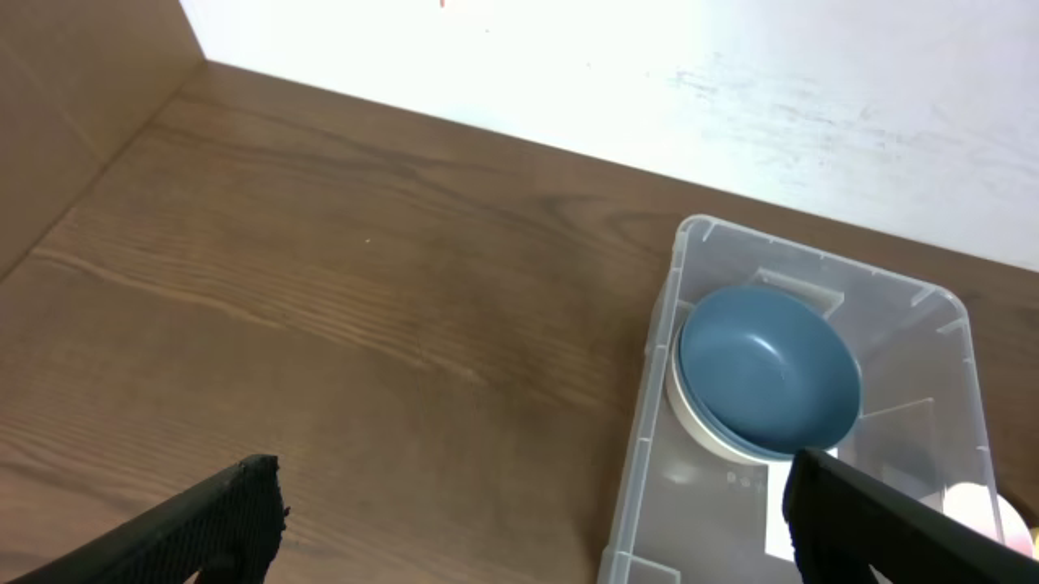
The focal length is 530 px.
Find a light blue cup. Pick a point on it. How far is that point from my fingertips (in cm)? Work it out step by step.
Where the fingertips would meet: pixel (517, 479), depth: about 9.5 cm
Light blue cup: pixel (767, 380), depth: about 52.7 cm
Ahead = object depth - fingertip depth = 52.7 - 9.5 = 43.2 cm
Right of the fingertips: about 24.7 cm
Down from the fingertips: about 5.4 cm
Distance = sqrt(ahead^2 + right^2 + down^2) = sqrt(43.2^2 + 24.7^2 + 5.4^2) = 50.1 cm
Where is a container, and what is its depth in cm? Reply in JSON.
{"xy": [698, 516], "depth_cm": 49.2}
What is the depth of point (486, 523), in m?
0.474
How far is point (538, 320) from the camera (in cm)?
58.6
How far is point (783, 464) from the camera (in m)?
0.523
